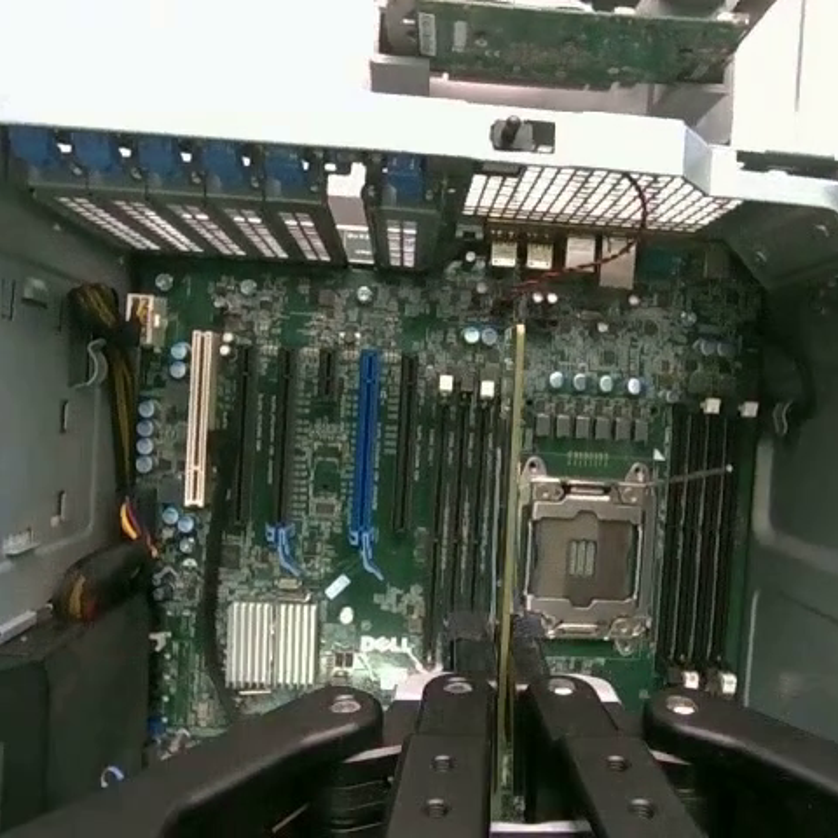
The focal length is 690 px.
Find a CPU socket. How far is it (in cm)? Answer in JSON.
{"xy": [587, 528], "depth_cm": 36.0}
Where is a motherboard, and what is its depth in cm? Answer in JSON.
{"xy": [390, 458], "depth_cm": 35.3}
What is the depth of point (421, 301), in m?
0.353
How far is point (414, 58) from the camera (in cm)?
32.6
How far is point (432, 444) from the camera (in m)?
0.355
